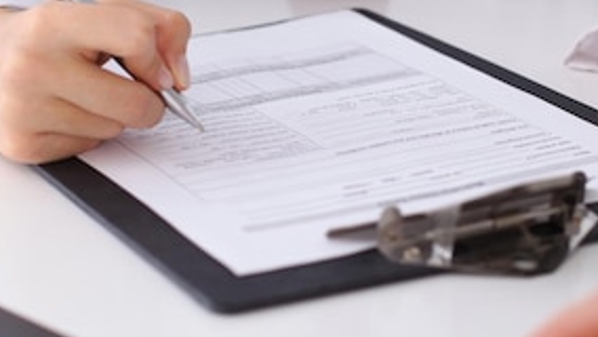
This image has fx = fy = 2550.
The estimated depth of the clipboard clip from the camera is 103 cm.
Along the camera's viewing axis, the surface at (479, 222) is 102 cm out.
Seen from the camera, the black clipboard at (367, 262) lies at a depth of 102 cm.
